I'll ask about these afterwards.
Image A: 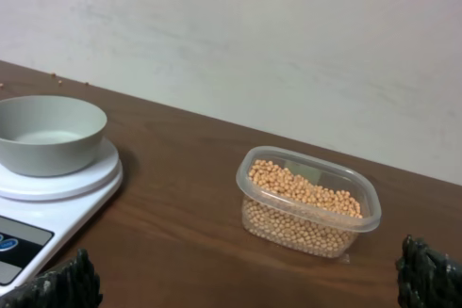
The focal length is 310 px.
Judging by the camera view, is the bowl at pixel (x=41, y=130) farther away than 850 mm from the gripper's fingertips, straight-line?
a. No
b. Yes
a. No
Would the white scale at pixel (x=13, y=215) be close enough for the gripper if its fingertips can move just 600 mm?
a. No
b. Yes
b. Yes
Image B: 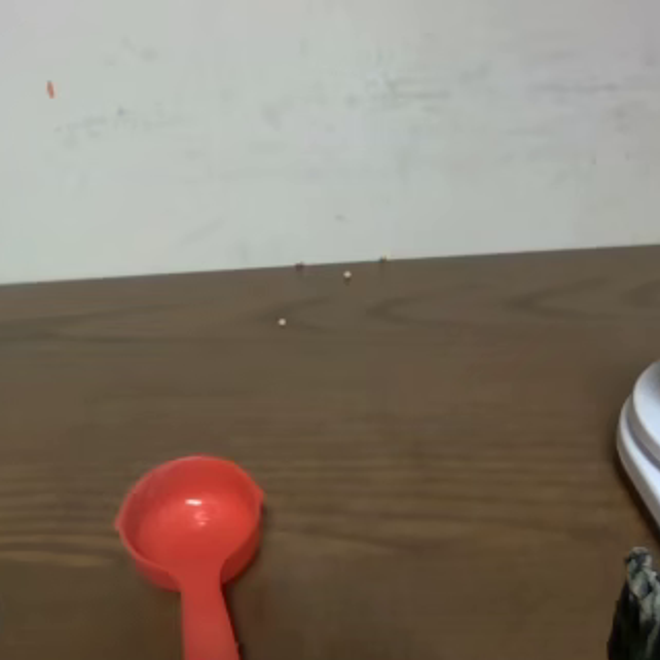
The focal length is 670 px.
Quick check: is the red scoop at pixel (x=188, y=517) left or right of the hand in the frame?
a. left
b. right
a. left
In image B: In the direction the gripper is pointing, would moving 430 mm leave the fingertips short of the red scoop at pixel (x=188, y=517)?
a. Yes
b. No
b. No
